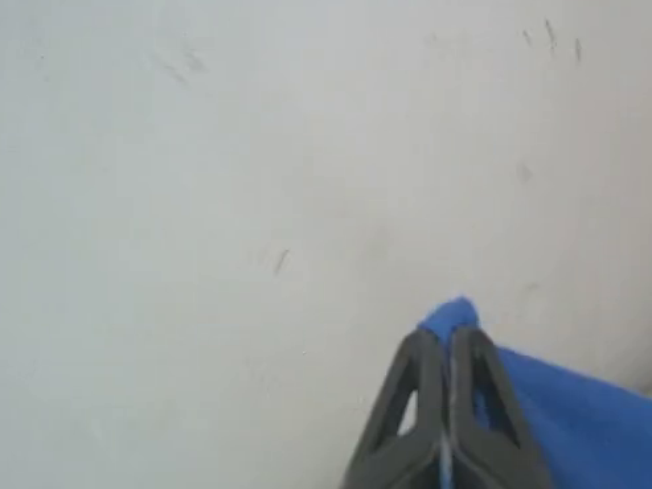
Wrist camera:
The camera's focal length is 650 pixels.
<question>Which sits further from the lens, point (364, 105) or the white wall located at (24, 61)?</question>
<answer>point (364, 105)</answer>
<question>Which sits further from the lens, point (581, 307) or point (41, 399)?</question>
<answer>point (581, 307)</answer>
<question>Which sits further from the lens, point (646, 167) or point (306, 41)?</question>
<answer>point (646, 167)</answer>
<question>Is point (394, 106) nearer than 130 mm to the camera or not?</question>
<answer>no</answer>
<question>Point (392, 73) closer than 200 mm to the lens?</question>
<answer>no</answer>
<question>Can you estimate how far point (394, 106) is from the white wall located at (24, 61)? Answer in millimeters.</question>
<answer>150</answer>
